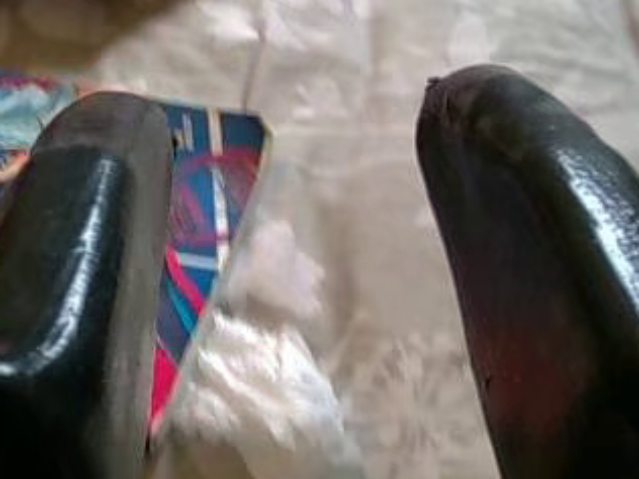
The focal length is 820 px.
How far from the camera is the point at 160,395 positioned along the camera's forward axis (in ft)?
0.884

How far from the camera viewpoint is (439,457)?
280mm

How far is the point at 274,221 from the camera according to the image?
32.8 cm

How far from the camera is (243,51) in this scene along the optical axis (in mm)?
387

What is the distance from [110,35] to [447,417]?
0.242 metres

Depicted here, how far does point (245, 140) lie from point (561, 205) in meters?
0.273

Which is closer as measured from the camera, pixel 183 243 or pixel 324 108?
pixel 183 243

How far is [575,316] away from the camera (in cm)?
6.3

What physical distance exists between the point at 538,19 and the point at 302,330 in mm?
224

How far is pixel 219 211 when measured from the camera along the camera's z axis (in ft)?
1.041

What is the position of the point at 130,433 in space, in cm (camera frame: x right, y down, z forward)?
(-1.8, 1.8, 7.6)

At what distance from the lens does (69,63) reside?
37.9cm

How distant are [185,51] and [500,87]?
324 mm

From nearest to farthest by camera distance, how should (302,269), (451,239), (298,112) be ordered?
(451,239) < (302,269) < (298,112)

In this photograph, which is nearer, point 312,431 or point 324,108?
point 312,431

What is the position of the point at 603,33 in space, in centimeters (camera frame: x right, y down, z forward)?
(14.4, -10.5, 41.6)

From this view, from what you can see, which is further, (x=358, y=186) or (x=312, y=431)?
(x=358, y=186)

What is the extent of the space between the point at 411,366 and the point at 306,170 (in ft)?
0.326

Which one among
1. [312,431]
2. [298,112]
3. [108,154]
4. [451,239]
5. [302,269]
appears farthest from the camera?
[298,112]

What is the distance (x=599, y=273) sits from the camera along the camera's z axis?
6.2 centimetres

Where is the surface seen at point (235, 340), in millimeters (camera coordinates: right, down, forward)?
(-29, 35, 284)

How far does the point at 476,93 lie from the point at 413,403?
219 mm

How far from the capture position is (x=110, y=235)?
0.066 m
